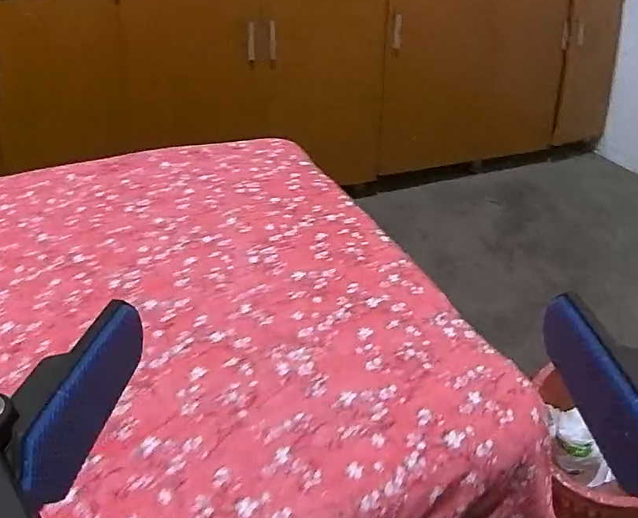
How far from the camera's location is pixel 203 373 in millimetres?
326

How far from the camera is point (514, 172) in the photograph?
5.713ft

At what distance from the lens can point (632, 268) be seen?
120.6 cm

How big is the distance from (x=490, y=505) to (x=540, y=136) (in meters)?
1.732

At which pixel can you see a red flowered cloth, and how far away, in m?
(188, 320), 0.372 m

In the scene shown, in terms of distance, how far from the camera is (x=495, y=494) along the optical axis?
294 millimetres

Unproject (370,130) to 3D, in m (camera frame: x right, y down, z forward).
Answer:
(0.157, -0.393, 1.446)

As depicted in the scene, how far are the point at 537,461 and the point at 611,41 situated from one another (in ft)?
6.438

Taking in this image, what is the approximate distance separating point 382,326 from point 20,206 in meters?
0.435

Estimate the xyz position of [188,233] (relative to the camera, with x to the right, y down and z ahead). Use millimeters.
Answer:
(-131, -22, 476)

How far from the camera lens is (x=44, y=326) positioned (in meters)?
0.347

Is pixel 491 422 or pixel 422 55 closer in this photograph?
pixel 491 422

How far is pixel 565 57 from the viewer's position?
156.1 centimetres

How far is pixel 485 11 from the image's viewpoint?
1.349 meters

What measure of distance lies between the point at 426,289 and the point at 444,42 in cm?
121.3

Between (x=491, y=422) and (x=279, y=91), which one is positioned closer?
(x=491, y=422)

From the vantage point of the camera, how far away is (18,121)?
1057mm

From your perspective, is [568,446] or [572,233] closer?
[568,446]
